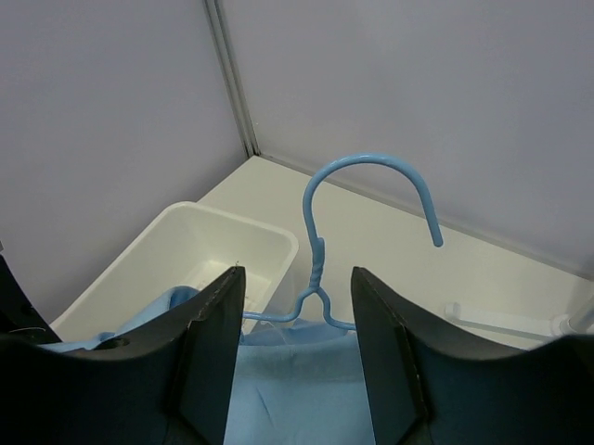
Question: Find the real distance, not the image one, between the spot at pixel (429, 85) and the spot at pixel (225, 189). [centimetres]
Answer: Approximately 55.2 centimetres.

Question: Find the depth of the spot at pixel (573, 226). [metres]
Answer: The camera is 0.625 metres from the spot at pixel (573, 226).

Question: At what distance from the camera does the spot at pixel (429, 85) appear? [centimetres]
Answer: Estimated at 61.5 centimetres.

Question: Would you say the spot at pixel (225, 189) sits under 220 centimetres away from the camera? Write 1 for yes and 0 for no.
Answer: 1

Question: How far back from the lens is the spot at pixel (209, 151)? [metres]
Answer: The camera is 0.943 metres from the spot at pixel (209, 151).

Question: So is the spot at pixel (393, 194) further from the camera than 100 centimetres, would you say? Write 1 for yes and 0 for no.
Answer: 0

